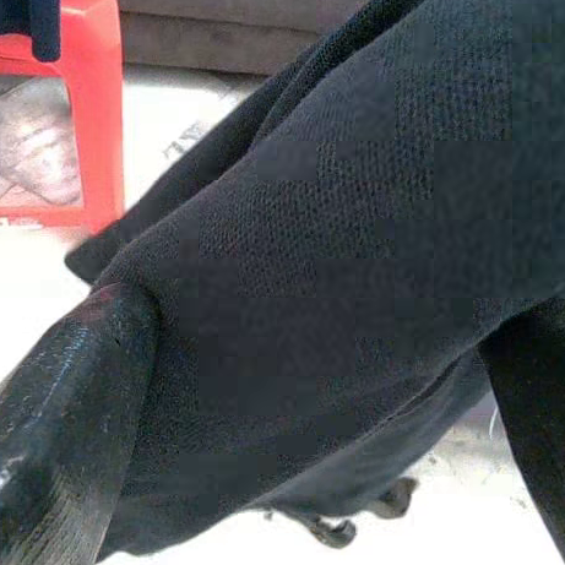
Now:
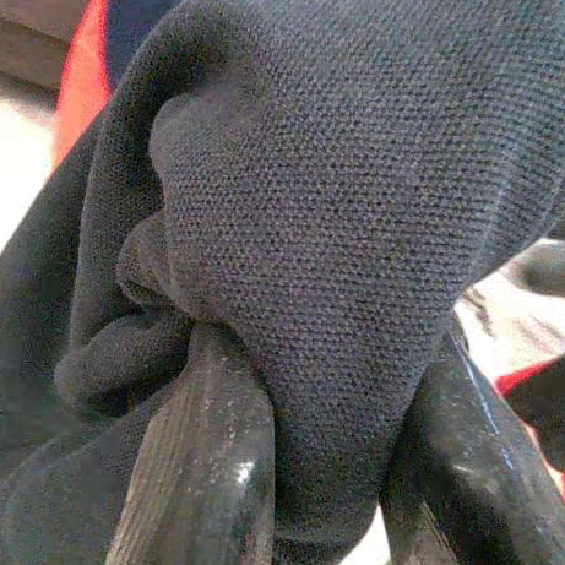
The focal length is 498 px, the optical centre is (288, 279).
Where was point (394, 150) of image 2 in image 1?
out of view
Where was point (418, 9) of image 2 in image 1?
out of view
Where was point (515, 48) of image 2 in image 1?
out of view
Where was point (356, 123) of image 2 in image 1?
out of view
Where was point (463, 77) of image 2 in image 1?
out of view
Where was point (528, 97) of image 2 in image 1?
out of view
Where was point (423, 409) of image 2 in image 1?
on the gripper
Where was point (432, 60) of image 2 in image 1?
out of view
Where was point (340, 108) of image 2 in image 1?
out of view
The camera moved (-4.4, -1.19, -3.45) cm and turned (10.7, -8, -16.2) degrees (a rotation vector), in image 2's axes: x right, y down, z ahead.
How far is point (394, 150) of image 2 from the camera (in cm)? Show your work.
Match in image 1: out of view, so can't triangulate
Depth by eye ≈ 6.1 cm
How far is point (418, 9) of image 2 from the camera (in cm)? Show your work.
Match in image 1: out of view, so can't triangulate
Depth by eye ≈ 6.5 cm
